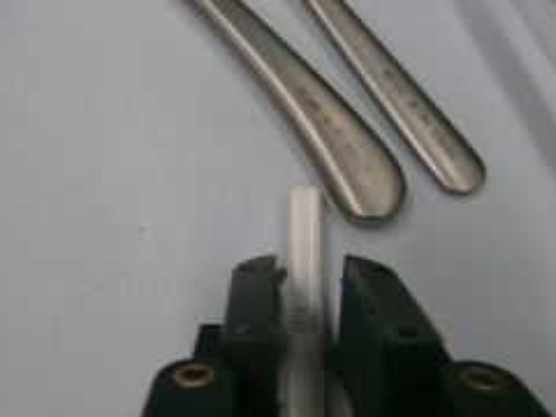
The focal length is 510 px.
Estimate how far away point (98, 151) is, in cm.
12.6
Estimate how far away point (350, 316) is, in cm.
8.5
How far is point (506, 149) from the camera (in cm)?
12.8
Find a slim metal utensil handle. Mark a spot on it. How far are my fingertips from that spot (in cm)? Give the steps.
Where the fingertips would meet: at (298, 289), depth ≈ 11.2 cm
Slim metal utensil handle: at (434, 140), depth ≈ 12.5 cm
Forward = object depth − fingertip depth = 12.5 − 11.2 = 1.3 cm
Right of the fingertips ≈ 3.5 cm
Down from the fingertips ≈ -3.6 cm
Total distance = √(forward² + right² + down²) = √(1.3² + 3.5² + (-3.6)²) = 5.2 cm
